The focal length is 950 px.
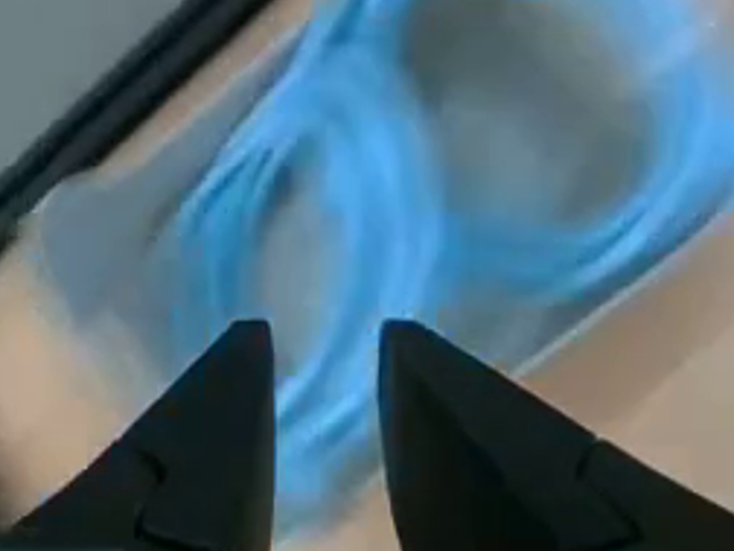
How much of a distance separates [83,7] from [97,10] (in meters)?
0.026

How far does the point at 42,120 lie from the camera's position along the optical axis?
4.445 feet

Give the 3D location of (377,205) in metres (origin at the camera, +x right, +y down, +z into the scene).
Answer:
(0.003, -0.024, 0.326)

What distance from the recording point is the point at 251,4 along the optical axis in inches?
14.92

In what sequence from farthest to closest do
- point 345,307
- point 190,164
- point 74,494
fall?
point 190,164 → point 345,307 → point 74,494

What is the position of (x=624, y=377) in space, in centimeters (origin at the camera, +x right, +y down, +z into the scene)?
(8.8, 3.5, 34.9)

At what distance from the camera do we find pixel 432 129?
14.50 inches

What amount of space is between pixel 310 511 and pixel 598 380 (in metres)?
0.114

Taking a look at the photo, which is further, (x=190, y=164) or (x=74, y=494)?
(x=190, y=164)

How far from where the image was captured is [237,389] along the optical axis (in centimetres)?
8.6

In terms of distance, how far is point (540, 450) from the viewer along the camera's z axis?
7.7 cm

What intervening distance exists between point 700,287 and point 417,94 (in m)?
0.122

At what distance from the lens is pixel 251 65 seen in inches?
13.93

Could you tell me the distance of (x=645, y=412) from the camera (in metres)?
0.347

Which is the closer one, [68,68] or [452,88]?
[452,88]

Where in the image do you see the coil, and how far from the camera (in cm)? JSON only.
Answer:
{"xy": [519, 208], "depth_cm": 35.8}

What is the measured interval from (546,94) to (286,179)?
0.102 meters

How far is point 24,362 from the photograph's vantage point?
0.393 m
